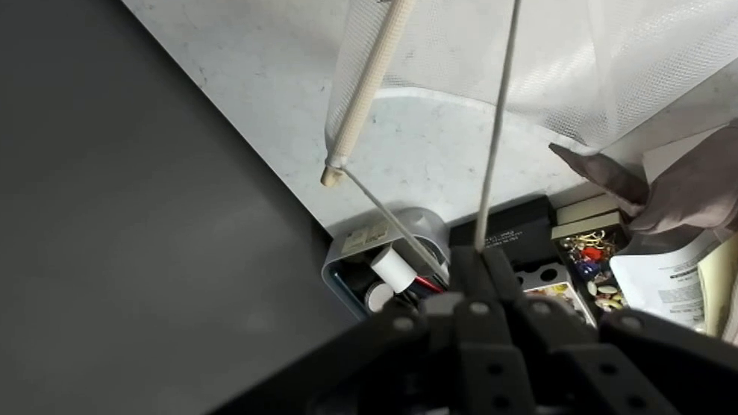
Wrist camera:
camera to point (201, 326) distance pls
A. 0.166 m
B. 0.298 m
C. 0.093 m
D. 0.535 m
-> D
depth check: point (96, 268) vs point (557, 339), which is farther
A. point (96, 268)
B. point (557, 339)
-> A
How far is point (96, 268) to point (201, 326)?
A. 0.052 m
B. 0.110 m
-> B
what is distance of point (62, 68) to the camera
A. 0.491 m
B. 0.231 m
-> A
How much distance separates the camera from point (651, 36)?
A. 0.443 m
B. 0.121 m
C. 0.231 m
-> A
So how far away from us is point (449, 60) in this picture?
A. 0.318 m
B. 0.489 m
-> B
